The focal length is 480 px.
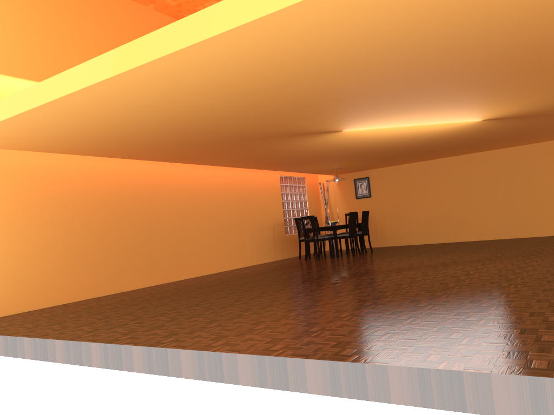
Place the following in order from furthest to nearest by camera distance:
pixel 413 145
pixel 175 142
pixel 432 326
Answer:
pixel 413 145 → pixel 175 142 → pixel 432 326

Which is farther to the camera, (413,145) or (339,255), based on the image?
(339,255)

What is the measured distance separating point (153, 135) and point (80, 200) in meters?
1.72

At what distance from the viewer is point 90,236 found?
239 inches

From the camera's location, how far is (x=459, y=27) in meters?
2.83

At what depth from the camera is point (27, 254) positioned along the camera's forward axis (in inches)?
212

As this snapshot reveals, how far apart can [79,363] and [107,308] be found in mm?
1585

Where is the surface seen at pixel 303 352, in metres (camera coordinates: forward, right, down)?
(2.44, 0.14, 0.74)

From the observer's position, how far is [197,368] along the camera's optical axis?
271cm

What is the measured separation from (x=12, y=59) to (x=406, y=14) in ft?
15.6

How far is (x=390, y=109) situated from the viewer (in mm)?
4836

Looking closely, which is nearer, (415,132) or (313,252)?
(415,132)

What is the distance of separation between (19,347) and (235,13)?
303 centimetres

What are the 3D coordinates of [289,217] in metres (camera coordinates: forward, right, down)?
(10.09, 0.27, 0.21)

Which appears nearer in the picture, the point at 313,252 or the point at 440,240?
the point at 440,240

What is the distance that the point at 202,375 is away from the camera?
2696 millimetres

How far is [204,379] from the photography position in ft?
8.81

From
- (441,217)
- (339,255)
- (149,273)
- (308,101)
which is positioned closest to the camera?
(308,101)

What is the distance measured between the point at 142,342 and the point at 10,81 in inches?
154

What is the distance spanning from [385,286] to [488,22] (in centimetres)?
250

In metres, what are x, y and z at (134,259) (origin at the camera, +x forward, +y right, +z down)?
(6.61, -1.96, 0.71)

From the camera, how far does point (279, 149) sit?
6.59 m

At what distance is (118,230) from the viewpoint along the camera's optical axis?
6.43 meters
